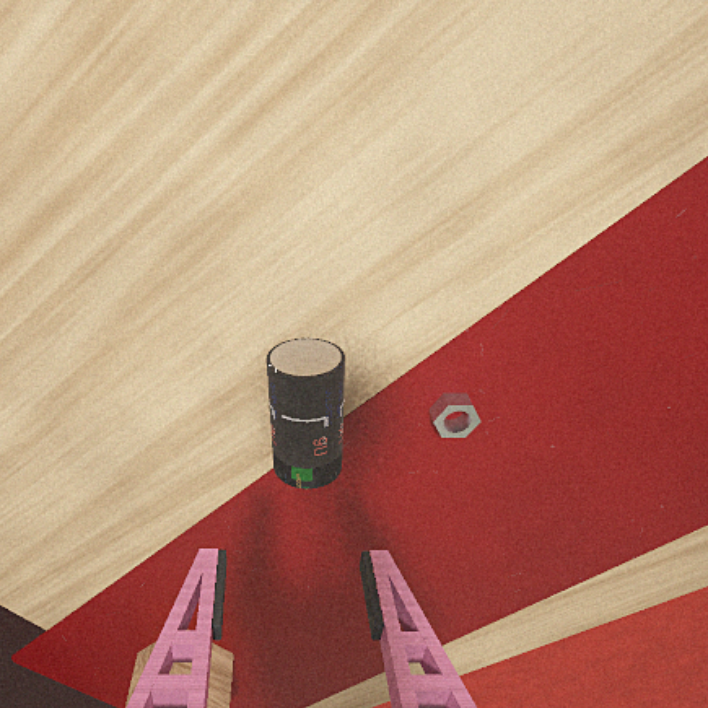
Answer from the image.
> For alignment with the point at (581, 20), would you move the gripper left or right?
right
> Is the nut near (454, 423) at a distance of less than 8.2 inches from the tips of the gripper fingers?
Yes
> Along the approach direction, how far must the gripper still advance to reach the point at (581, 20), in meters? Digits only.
0.122
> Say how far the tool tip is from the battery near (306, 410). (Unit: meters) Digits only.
0.093
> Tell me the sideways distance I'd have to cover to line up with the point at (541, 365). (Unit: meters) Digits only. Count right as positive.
+0.119
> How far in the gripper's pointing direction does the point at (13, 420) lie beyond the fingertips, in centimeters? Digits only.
12.8
